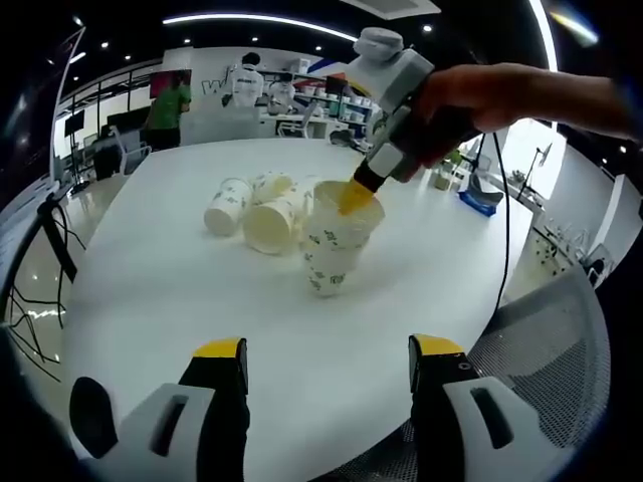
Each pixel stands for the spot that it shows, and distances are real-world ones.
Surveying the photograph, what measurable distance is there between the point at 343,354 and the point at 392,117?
0.239 m

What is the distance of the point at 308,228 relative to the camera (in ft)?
0.690

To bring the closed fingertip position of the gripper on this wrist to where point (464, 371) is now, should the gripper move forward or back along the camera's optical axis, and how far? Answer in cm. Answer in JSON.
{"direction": "back", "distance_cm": 6.6}

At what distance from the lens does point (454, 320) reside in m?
0.245

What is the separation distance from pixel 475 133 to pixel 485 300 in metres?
0.276

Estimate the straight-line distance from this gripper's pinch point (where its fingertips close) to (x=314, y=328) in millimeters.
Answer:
105

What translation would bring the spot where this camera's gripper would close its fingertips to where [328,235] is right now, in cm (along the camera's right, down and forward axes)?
(0.4, -5.4, 7.2)

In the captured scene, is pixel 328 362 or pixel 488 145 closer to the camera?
pixel 328 362

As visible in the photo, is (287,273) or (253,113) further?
(253,113)

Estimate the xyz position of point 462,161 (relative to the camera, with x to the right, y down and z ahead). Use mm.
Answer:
(609, -352, 764)

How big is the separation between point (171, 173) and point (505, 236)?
110.8cm

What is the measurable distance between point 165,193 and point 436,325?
0.615m

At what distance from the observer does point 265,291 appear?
0.811ft

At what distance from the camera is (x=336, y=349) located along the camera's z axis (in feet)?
0.655

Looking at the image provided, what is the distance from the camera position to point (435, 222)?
0.490 m

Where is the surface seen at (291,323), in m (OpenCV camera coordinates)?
(-0.038, 0.092, 0.218)

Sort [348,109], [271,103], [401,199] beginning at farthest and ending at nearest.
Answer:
[348,109] → [271,103] → [401,199]

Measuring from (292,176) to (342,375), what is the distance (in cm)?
51.5

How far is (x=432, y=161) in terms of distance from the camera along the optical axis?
18.4 centimetres

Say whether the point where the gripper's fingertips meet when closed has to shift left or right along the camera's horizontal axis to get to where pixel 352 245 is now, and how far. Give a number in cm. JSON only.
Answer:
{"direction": "right", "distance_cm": 2.7}

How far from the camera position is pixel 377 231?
403mm

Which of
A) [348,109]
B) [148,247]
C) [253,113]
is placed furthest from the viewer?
[348,109]

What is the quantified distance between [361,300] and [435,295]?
0.398 ft

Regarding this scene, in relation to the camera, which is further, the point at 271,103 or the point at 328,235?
the point at 271,103

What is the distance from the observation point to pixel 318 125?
294.8 centimetres

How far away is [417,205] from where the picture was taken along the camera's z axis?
0.555 meters

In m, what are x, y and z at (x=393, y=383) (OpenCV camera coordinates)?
(0.068, 0.145, 0.172)
